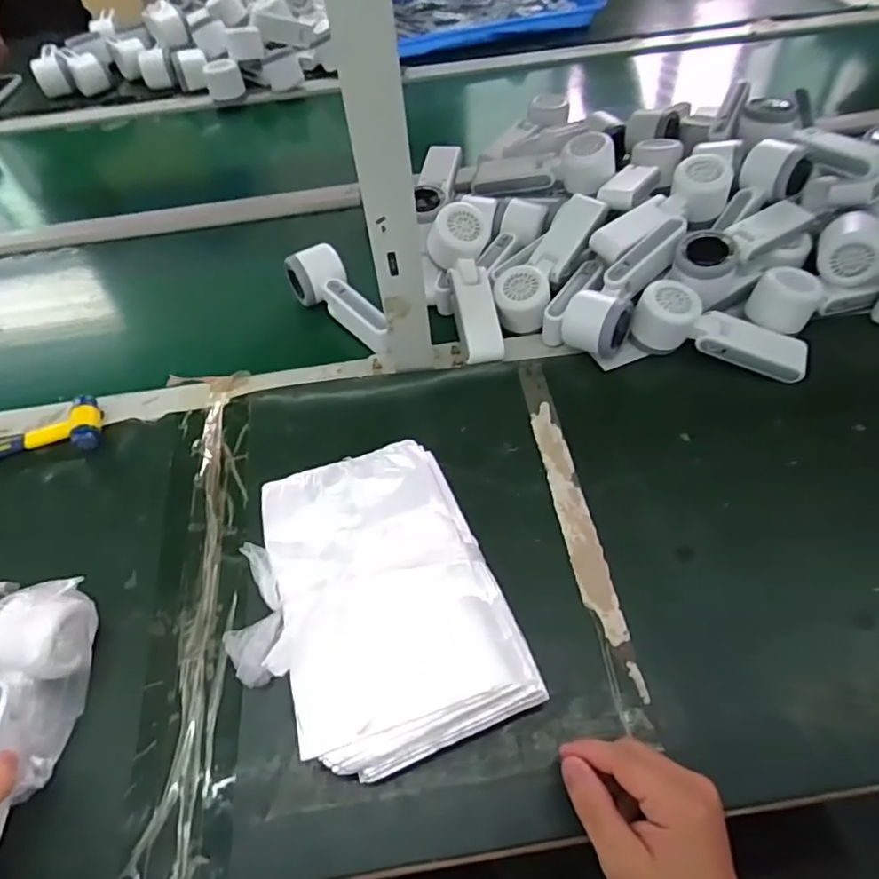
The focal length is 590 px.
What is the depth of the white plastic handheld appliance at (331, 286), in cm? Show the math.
Endpoints: (302, 250), (381, 353)
Actual size: about 14.2 cm
Apparent size = sqrt((381 - 302)^2 + (353 - 250)^2) = 130 px
Distance from the camera = focal length * actual size / apparent size = 590 * 14.2 / 130 = 64.4 cm
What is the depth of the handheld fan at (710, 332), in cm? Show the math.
Endpoints: (633, 310), (808, 350)
Actual size: about 17.7 cm
Apparent size = sqrt((808 - 633)^2 + (350 - 310)^2) = 180 px
Distance from the camera = focal length * actual size / apparent size = 590 * 17.7 / 180 = 58.0 cm
